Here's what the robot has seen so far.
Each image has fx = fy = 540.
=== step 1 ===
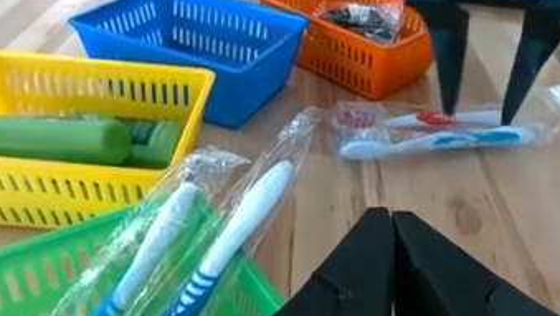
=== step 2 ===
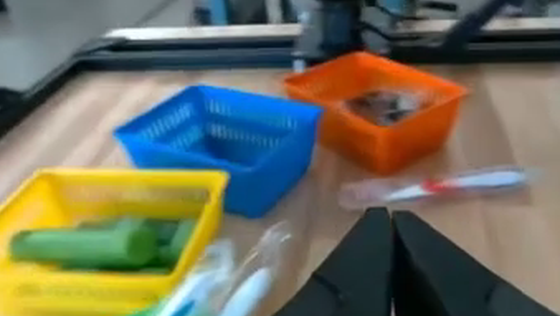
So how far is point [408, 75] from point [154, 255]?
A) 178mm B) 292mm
B)
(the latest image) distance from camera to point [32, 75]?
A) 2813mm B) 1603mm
A)
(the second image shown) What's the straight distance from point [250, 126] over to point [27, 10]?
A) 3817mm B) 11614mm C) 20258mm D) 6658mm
A)
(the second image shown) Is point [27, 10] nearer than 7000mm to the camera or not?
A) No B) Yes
B)
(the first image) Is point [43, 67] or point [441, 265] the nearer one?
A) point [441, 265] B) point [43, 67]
A)
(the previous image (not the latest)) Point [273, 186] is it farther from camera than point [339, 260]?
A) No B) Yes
B)
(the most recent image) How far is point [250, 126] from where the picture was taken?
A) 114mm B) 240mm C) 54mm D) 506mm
D)
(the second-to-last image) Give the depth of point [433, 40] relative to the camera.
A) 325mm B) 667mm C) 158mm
A)
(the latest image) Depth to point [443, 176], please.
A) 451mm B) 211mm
A)
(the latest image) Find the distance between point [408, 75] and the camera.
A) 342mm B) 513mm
B)
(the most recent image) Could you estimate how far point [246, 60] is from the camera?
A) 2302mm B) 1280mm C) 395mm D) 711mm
D)
